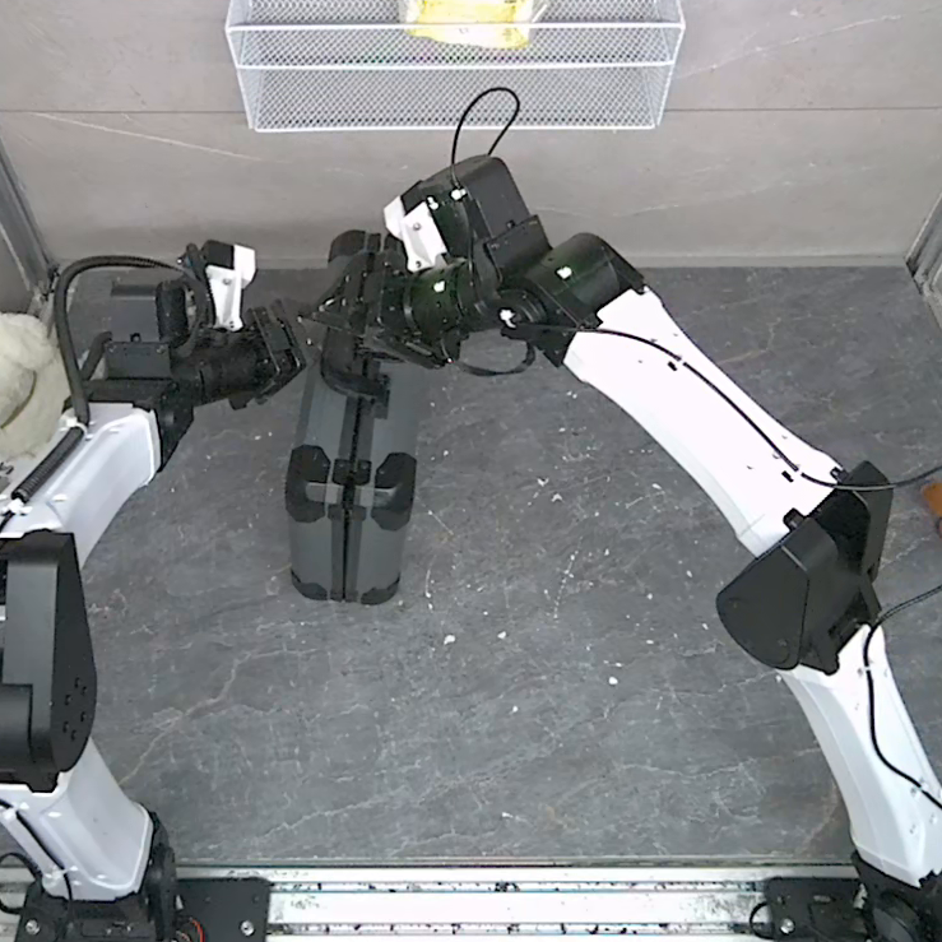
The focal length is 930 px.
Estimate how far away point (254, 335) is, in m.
0.809
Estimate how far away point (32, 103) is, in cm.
108.0
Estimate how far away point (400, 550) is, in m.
0.949
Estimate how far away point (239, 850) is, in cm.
79.6
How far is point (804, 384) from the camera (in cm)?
111.8
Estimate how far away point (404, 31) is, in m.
0.916
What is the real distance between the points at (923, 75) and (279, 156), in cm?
75.2
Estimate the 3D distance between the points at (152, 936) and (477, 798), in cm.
28.2
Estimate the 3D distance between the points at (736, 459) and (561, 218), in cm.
68.3
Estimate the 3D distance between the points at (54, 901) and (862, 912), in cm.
61.7
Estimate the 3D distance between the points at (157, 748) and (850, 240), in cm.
104.3
